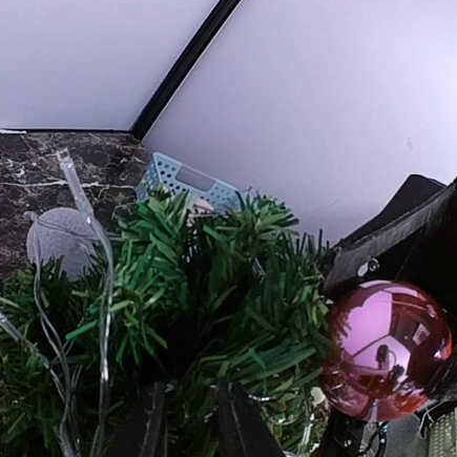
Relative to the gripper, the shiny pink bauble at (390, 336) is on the right.
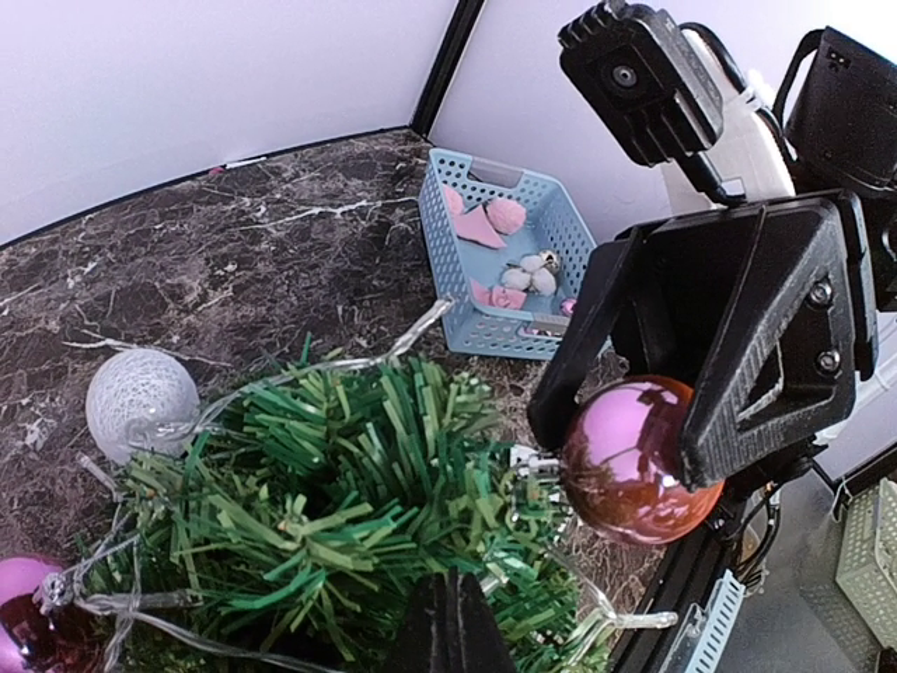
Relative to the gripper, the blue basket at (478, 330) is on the right.
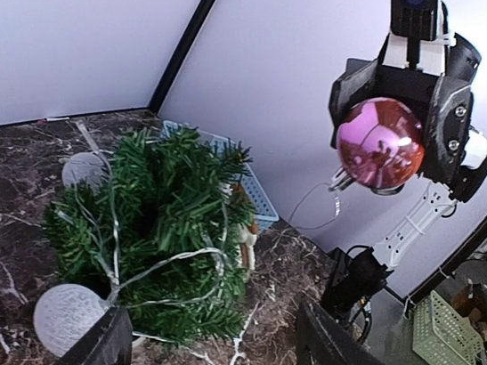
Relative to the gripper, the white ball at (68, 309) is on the left.
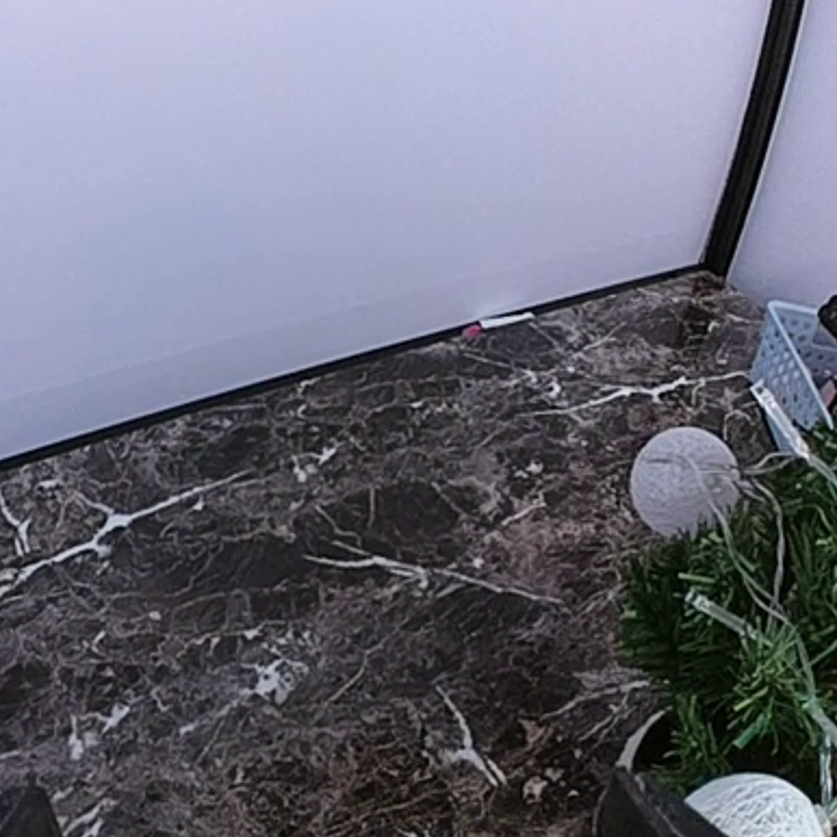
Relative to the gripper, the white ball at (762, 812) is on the right.
